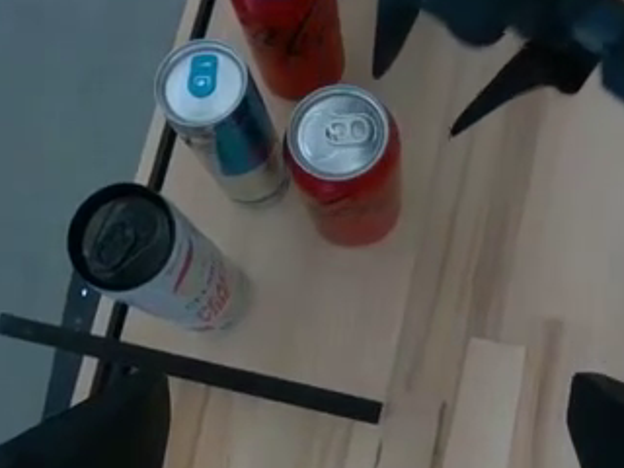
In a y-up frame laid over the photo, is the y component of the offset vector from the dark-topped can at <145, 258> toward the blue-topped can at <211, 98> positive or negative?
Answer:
Positive
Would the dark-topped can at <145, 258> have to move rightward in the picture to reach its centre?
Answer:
Yes
